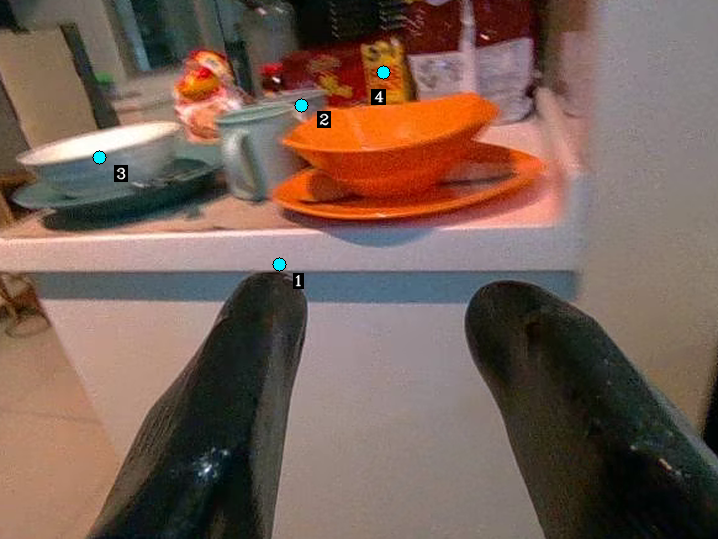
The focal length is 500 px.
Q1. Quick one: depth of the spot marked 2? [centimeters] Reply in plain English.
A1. The range from the camera to the spot marked 2 is 52.8 centimeters.

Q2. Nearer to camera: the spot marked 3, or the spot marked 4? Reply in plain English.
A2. Of the spot marked 3 and the spot marked 4, the camera is closer to the spot marked 3.

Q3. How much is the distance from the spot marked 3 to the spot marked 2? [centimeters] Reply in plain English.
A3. The segment joining the spot marked 3 and the spot marked 2 has a length of 20.5 centimeters.

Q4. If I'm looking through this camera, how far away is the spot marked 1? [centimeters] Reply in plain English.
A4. The distance between the lens and the spot marked 1 is 39.7 centimeters.

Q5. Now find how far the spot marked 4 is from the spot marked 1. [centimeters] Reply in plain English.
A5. As the crow flies, the spot marked 1 to the spot marked 4 is 36.7 centimeters.

